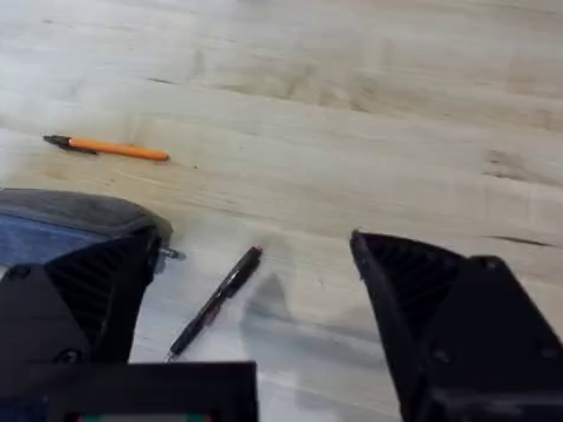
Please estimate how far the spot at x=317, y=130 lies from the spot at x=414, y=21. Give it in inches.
6.6

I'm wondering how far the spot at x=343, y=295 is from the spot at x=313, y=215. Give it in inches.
3.3

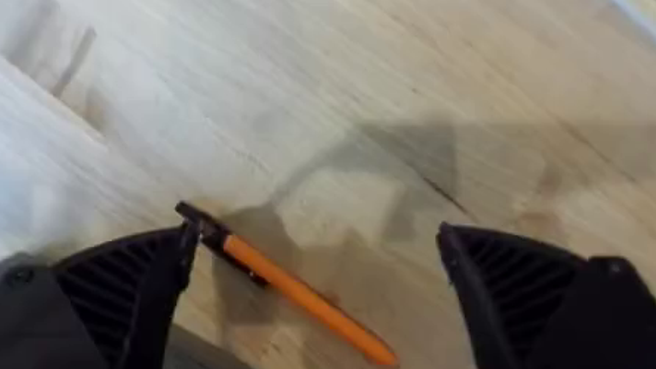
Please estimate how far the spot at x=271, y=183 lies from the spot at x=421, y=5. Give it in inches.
4.9

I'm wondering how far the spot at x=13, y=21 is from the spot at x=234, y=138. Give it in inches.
5.9

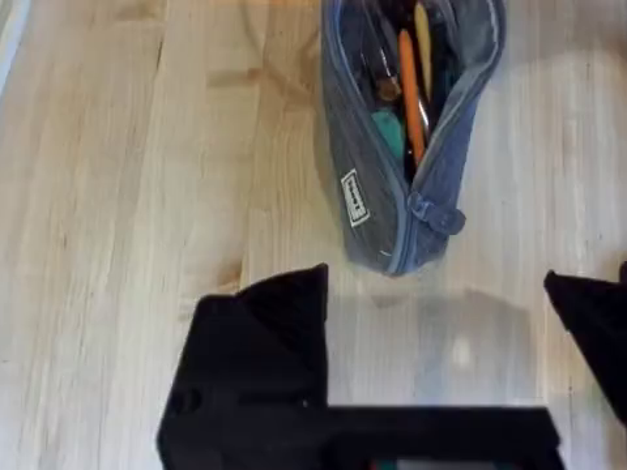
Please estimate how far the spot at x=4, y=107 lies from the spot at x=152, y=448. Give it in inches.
12.3

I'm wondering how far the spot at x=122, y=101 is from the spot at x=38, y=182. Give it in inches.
3.8

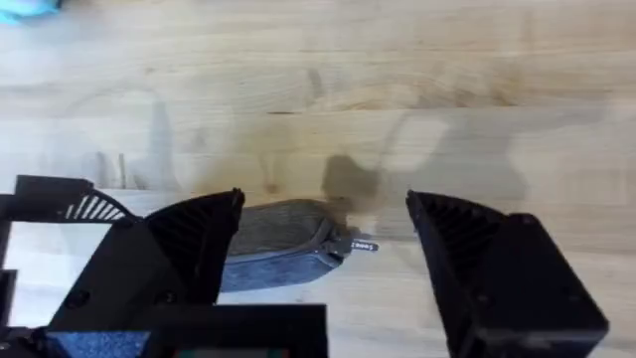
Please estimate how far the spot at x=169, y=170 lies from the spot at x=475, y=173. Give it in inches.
13.8

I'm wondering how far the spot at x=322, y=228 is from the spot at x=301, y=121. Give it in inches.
4.7

